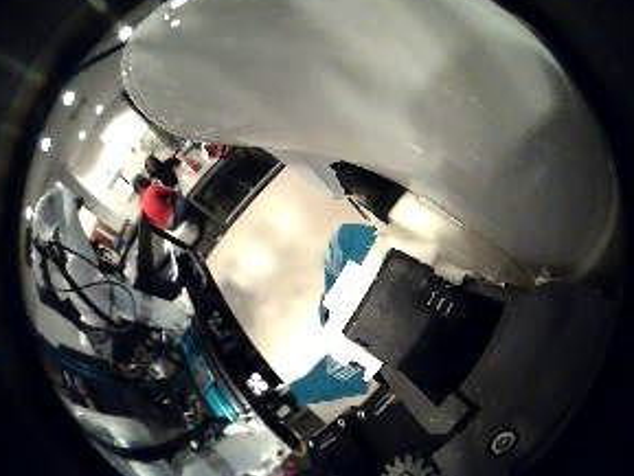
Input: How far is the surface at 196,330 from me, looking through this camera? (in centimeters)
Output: 40.0
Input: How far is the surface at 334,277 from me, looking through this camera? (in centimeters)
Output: 38.4
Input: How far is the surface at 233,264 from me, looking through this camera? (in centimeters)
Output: 54.6
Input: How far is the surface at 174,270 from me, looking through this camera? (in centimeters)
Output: 73.2
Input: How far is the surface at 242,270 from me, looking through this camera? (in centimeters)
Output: 51.6
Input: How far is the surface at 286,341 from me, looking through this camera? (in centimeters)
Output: 36.1
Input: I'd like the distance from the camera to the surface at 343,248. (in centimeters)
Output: 36.0
